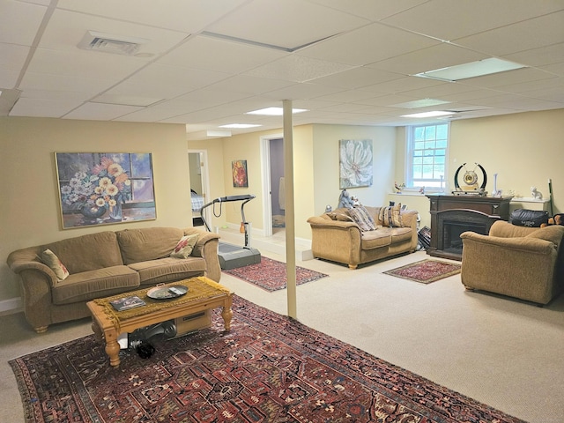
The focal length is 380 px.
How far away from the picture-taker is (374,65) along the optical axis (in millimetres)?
2625

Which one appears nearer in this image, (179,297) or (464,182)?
(179,297)

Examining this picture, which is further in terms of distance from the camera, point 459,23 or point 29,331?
point 29,331

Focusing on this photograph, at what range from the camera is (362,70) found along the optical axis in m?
2.74

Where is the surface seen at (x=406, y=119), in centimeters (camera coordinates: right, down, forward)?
(210, -155, 647)

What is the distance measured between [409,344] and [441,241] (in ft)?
11.3

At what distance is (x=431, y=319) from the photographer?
400 centimetres

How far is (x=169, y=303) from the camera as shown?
3490 mm

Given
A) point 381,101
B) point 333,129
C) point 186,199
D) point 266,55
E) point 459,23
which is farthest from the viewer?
point 333,129

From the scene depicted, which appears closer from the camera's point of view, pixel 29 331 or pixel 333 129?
pixel 29 331

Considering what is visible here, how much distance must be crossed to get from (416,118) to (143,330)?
5.18 m

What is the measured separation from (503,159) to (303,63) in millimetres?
5311

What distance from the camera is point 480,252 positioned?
15.2ft

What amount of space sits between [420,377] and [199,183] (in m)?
9.43

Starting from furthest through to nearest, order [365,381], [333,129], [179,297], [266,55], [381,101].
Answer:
[333,129]
[381,101]
[179,297]
[365,381]
[266,55]

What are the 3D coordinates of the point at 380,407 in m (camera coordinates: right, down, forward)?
(0.66, 1.32, 2.59)

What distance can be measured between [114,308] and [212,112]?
2437 mm

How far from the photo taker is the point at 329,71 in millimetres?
2746

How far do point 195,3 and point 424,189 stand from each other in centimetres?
689

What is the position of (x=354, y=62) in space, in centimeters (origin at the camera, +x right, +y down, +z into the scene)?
(47, -97, 251)

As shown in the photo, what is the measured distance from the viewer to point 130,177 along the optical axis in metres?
5.20

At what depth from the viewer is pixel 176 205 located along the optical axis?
5652mm

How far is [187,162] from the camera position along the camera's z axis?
225 inches
